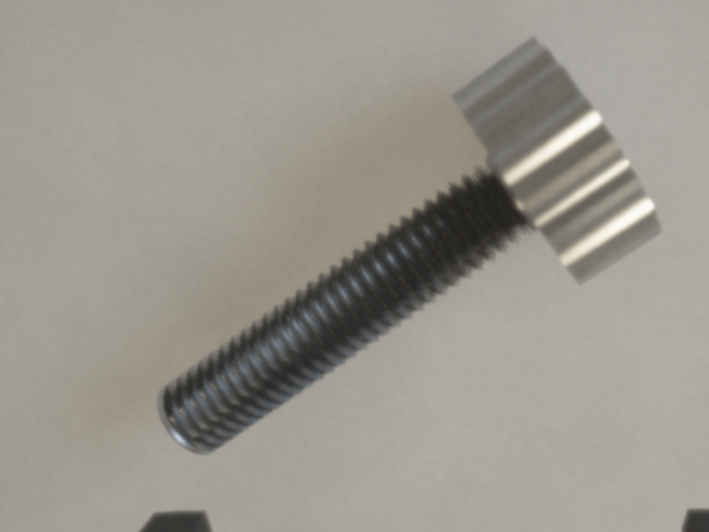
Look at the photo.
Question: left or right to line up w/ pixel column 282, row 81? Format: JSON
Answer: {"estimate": "left"}

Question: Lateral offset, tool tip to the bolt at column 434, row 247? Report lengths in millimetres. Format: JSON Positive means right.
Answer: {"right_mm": -2}

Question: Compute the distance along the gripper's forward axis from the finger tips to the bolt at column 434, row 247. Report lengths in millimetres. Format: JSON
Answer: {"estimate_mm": 37}

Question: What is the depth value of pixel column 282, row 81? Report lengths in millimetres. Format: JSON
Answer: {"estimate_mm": 135}

